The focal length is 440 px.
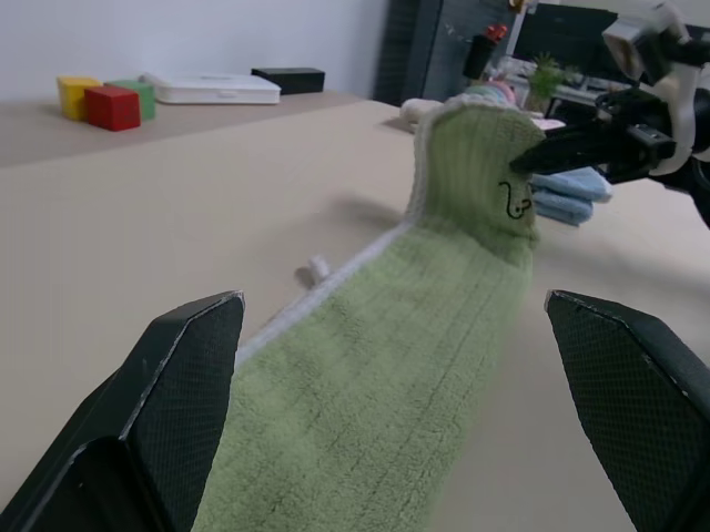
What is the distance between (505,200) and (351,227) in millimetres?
133

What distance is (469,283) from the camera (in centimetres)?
29.8

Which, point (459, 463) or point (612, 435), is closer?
point (612, 435)

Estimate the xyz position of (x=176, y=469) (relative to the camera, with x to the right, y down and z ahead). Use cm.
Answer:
(-2.7, 3.0, 6.6)

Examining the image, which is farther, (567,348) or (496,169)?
(496,169)

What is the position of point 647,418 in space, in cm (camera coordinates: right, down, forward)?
(4.6, 2.3, 6.7)

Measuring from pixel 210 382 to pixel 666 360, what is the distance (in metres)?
0.08

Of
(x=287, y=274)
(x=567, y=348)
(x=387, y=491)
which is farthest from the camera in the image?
(x=287, y=274)

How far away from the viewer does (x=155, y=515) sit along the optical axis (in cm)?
6.1

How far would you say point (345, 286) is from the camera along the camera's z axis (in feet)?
0.88

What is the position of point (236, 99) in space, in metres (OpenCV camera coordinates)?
(-0.187, -0.271, 0.680)

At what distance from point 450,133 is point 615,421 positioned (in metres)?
0.32

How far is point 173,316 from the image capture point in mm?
78

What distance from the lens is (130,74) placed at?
2.046 feet

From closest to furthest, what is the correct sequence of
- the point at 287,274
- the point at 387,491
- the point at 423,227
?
the point at 387,491
the point at 287,274
the point at 423,227

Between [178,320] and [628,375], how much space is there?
0.08 m

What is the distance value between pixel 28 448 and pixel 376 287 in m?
0.18

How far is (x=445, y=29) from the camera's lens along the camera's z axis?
1.10 metres

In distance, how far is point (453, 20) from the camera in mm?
1123

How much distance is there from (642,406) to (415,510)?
4.29 inches

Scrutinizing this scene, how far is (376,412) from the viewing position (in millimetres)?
188

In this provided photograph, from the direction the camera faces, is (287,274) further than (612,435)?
Yes

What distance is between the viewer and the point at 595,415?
0.269 feet
